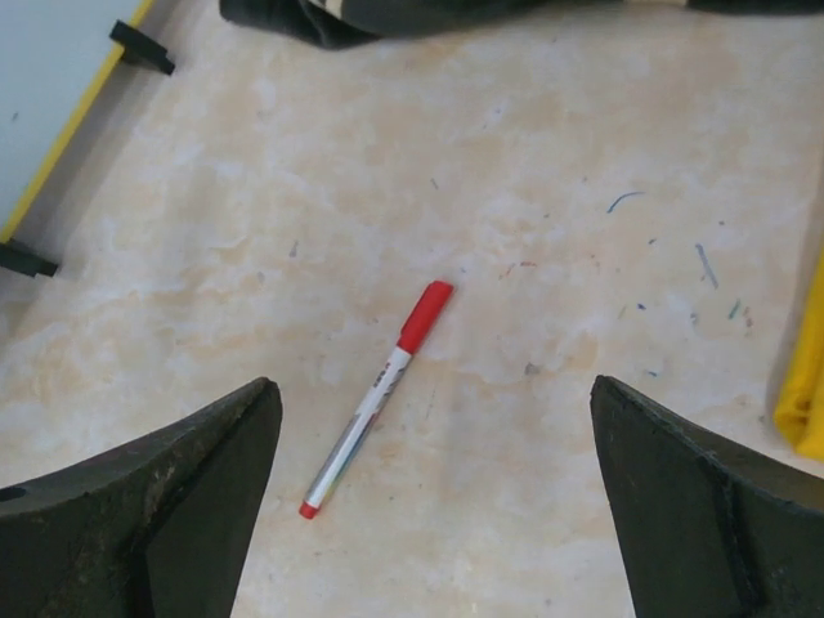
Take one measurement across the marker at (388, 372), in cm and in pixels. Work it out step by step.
Actual span ≈ 14.1 cm
Opposite edges: (303, 516), (443, 282)
Span in pixels = √((443 - 303)² + (516 - 282)²) = 273 px
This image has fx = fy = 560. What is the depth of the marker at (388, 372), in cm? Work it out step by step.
Distance from the camera = focal length × actual span / span in pixels = 560 × 14.1 / 273 = 28.9 cm
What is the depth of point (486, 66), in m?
0.332
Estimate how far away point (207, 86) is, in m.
0.369
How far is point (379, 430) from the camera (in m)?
0.296
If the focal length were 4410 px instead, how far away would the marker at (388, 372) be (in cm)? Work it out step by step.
Distance from the camera = focal length × actual span / span in pixels = 4410 × 14.1 / 273 = 227.8 cm
